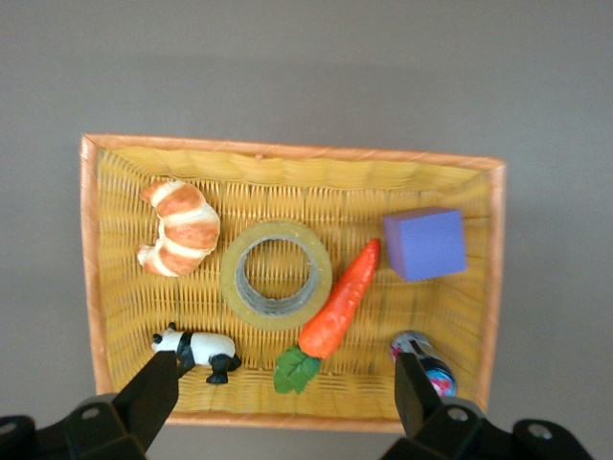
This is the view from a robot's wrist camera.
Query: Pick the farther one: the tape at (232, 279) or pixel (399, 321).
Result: Pixel (399, 321)
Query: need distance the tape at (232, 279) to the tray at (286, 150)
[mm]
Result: 136 millimeters
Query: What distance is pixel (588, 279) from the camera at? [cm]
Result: 43.7 centimeters
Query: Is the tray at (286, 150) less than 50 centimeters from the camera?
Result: Yes
